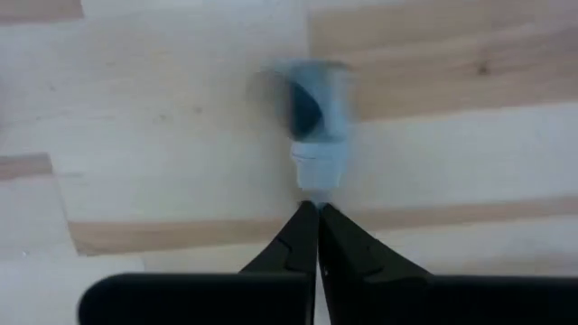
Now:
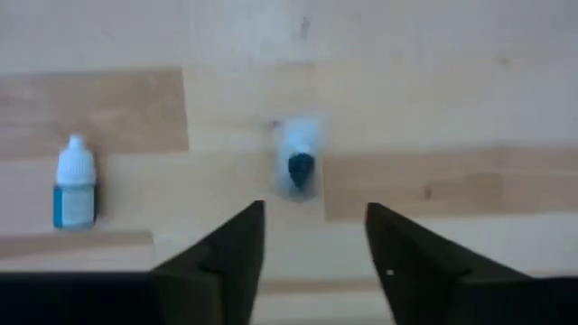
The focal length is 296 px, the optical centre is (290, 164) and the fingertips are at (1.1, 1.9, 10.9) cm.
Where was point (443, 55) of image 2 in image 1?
out of view
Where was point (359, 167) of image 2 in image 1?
[370, 26]
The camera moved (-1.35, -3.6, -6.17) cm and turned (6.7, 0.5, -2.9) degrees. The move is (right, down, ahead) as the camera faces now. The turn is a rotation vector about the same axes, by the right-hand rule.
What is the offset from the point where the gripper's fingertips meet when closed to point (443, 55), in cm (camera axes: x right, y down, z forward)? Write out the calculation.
Same point in image 1: out of view, so can't triangulate
Depth by eye ~ 15.6 cm
Right of the camera = (x - centre x) * depth / focal length = (443 - 290) * 15.6 / 296 = 8.1 cm
Down from the camera = (y - centre y) * depth / focal length = (55 - 164) * 15.6 / 296 = -5.7 cm
Offset = (right, down, depth) - fingertips = (8.1, -5.7, 15.6) - (1.1, 1.9, 10.9) = (7.0, -7.6, 4.7) cm
If I closed now, would that point be between the fingertips? no
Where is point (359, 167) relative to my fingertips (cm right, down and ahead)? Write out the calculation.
Same point in image 1: (370, 26)
Lens distortion: small
Corrected for the turn = (370, 26) rotated by (-6.7, -0.5, 2.9) degrees = (369, 70)
Shift in y = 70 - 167 = -97 px
Pixels from centre = 70 - 164 = -94 px
Depth = (focal length * move down - pixels from centre * move ahead) / shift = (296 * (-3.6) - (-94) * (-6.17)) / (-97) = (-1065.6 - 579.98) / (-97) = -1645.58 / (-97) = 17.0 cm
Right of the camera = (x - centre x) * depth / focal length = (359 - 290) * 17.0 / 296 = 4.0 cm
Down from the camera = (y - centre y) * depth / focal length = (167 - 164) * 17.0 / 296 = 0.2 cm
Offset = (right, down, depth) - fingertips = (4.0, 0.2, 17.0) - (1.1, 1.9, 10.9) = (2.9, -1.7, 6.1) cm
If I closed now, would that point be between the fingertips? no
